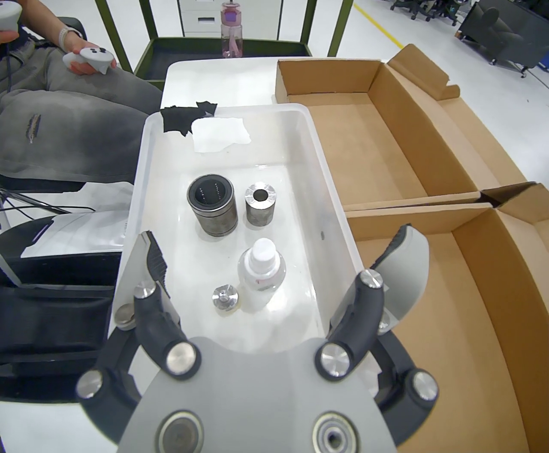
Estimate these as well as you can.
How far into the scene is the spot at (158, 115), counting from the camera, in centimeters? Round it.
~24 centimeters
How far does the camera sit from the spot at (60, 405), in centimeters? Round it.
~34 centimeters
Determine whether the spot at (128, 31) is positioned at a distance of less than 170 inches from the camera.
Yes
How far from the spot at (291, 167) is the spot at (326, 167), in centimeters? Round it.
~12 centimeters
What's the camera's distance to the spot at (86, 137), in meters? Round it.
~0.42 meters
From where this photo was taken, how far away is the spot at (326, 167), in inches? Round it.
~8 inches
